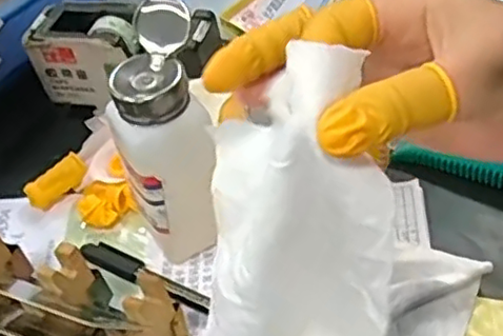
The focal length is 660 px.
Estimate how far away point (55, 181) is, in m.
0.456
